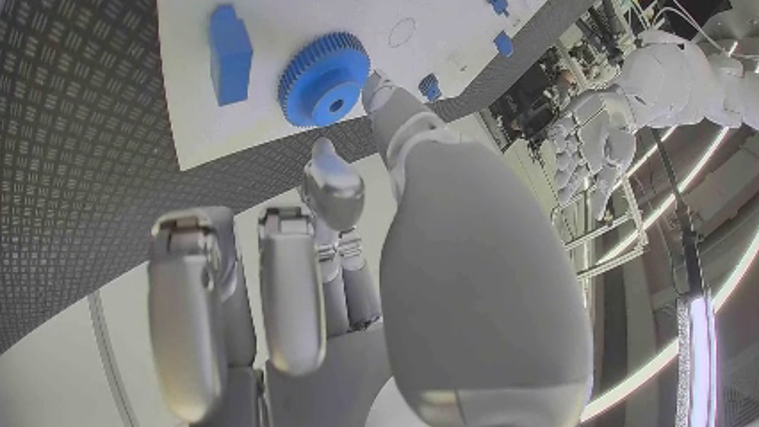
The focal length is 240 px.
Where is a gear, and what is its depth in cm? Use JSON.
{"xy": [325, 80], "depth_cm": 13.0}
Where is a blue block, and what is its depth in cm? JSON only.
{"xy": [230, 54], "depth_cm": 6.7}
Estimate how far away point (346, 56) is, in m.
0.131
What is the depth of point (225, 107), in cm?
11.3
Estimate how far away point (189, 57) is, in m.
0.075
